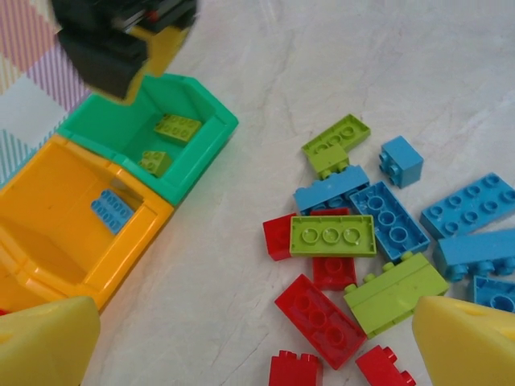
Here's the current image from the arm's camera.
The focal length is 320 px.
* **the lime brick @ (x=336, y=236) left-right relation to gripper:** right
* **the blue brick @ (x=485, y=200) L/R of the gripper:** right
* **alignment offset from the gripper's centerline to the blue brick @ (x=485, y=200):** right by 0.176 meters, then down by 0.036 meters
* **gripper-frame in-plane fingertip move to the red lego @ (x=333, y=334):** right by 0.057 meters, then down by 0.117 meters
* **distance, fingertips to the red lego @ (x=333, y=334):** 0.158 meters
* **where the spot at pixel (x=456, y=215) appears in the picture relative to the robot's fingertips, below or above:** above
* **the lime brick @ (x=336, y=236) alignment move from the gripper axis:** right by 0.066 meters, then down by 0.068 meters
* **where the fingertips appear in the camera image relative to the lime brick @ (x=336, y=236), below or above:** below
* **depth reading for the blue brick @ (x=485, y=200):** 0.237 meters
